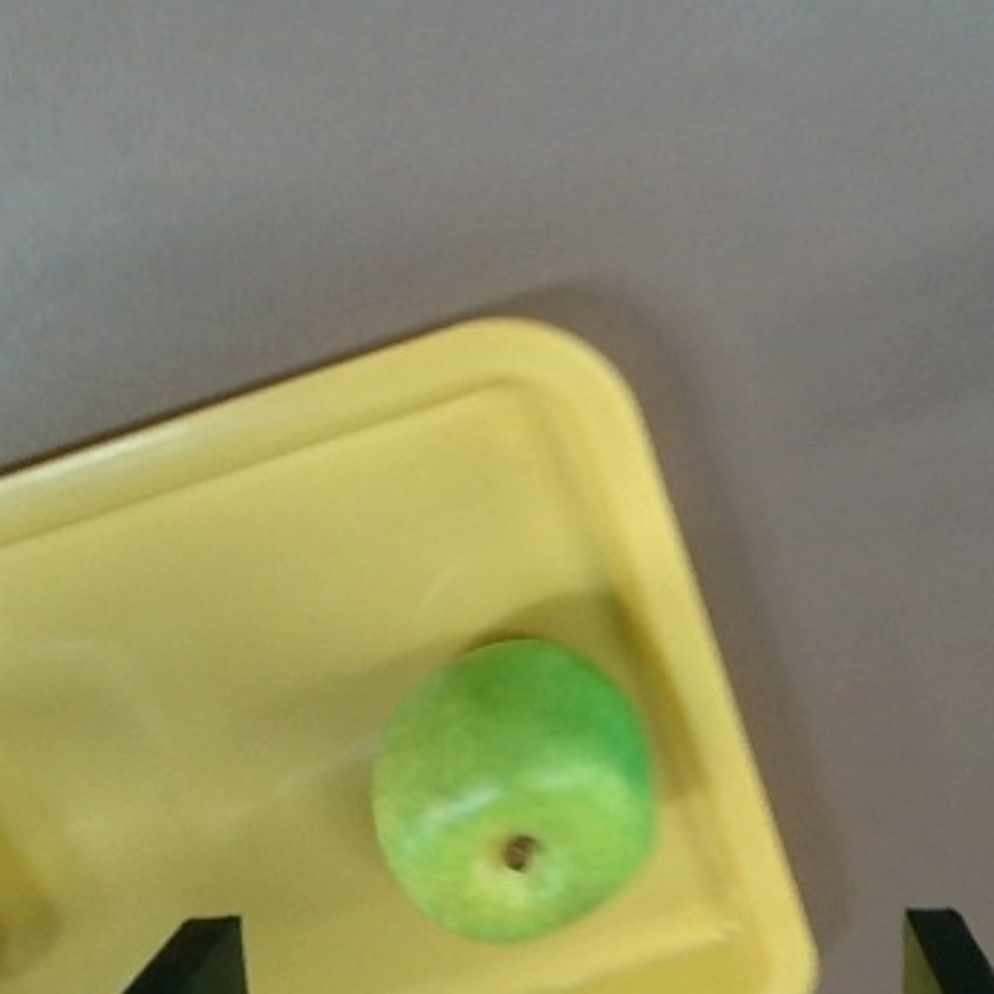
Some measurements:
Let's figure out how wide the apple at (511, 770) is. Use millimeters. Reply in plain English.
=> Measured across, the apple at (511, 770) comes to 74 mm.
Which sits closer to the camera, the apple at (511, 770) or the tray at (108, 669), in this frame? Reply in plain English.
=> Of the apple at (511, 770) and the tray at (108, 669), nearest the camera position is the apple.
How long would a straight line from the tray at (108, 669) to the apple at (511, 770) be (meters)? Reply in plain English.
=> The apple at (511, 770) lies at a distance from the tray at (108, 669) of about 0.141 m.
